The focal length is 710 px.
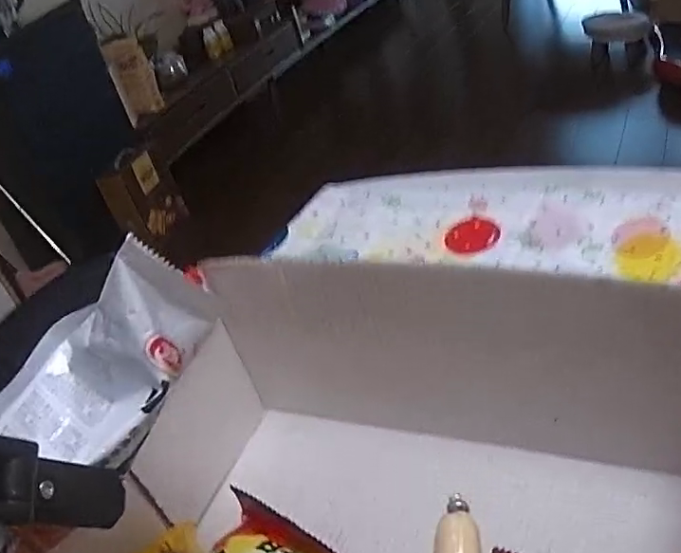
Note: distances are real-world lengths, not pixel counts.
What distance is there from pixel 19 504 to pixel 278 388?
264mm

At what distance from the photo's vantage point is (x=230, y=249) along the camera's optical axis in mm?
2204

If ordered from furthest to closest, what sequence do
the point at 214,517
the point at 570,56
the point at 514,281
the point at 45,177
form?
the point at 570,56 → the point at 45,177 → the point at 214,517 → the point at 514,281

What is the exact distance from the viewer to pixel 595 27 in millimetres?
2635

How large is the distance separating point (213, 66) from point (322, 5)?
39.39 inches

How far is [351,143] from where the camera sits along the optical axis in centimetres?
261.1

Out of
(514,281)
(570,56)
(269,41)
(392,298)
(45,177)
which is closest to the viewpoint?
(514,281)

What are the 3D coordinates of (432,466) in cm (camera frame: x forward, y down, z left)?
(35.2, 9.7, -4.7)

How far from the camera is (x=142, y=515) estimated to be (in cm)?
33.6

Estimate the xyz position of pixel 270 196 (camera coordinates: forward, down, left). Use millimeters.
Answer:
(2423, -277, 241)

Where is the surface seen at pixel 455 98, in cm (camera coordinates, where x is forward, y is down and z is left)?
(271.6, -71.5, -42.7)

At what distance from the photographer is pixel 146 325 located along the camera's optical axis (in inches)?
8.75

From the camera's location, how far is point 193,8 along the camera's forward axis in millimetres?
3062

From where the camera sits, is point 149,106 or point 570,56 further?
point 570,56

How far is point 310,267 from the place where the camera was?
0.339 m

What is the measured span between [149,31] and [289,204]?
1213 mm

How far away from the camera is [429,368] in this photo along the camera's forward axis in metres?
0.339

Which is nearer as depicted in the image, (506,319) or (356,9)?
(506,319)

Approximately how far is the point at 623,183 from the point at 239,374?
1.071 ft

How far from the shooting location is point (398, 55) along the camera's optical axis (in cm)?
335.1

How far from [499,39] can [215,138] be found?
53.97 inches

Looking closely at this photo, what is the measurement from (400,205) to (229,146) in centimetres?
248.4

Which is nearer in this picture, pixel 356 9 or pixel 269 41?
pixel 269 41
